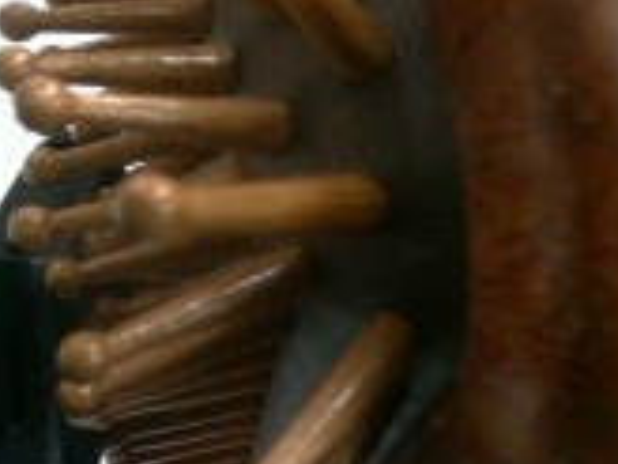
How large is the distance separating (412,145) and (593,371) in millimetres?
25

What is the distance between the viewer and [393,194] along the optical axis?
0.075m

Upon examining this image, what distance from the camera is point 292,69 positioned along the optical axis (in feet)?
0.278

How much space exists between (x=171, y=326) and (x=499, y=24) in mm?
43

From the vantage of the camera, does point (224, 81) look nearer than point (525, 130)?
No

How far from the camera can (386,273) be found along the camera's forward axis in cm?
7.7

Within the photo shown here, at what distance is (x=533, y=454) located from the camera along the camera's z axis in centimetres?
6.1

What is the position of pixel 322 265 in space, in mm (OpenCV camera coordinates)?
(1, 3, 84)

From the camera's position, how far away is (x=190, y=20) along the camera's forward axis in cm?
9.7

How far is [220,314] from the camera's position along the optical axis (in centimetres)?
8.2

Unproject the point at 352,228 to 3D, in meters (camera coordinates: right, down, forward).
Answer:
(0.004, 0.000, 0.076)

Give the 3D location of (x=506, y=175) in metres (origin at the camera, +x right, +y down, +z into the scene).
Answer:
(0.013, -0.004, 0.057)

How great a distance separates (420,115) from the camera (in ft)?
0.233

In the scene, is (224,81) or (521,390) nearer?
(521,390)

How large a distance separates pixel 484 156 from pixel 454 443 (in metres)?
0.023

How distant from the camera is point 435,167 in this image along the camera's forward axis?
7.0cm

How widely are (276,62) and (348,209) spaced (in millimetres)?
21

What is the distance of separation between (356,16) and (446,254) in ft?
0.072

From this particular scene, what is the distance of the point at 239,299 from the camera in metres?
0.082
